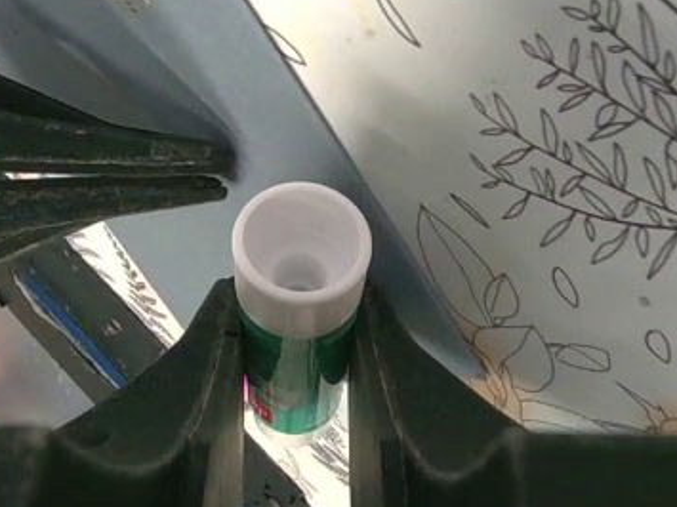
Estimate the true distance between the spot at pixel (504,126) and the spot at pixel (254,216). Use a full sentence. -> The Euclidean distance from the spot at pixel (504,126) to the spot at pixel (254,216) measures 4 cm.
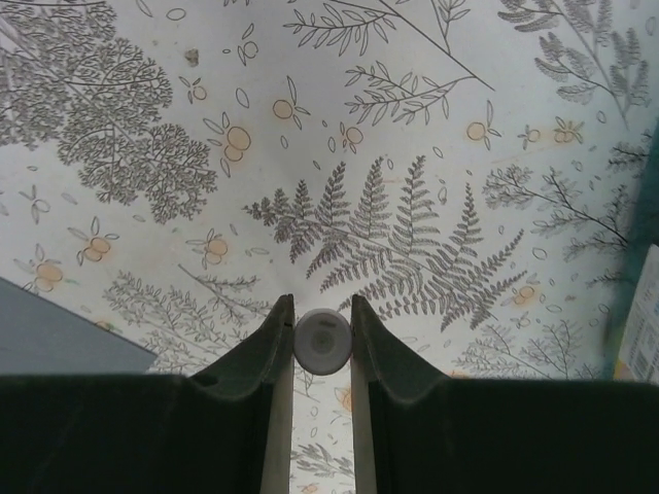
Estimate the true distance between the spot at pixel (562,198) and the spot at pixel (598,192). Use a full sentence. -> The Euclidean distance from the spot at pixel (562,198) to the spot at pixel (598,192) measures 2 cm.
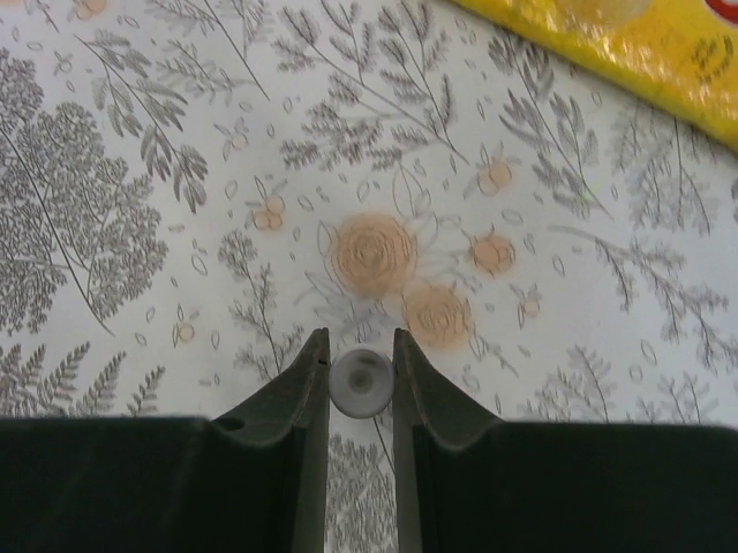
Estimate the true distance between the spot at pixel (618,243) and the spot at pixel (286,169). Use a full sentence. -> The Euclidean distance from the spot at pixel (618,243) to the spot at pixel (286,169) measures 16 cm.
